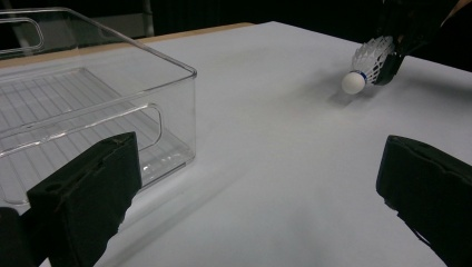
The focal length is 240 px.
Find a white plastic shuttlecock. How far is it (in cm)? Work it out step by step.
Position in the image: (371, 53)
Edges: (354, 56), (379, 70)
Apparent size = sqrt((379 - 354)^2 + (70 - 56)^2) = 29 px
True size: about 3.6 cm
Distance from the camera = focal length * true size / apparent size = 240 * 3.6 / 29 = 29.8 cm
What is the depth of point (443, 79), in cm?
43.3
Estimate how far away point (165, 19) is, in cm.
181.2
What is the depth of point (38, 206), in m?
0.053
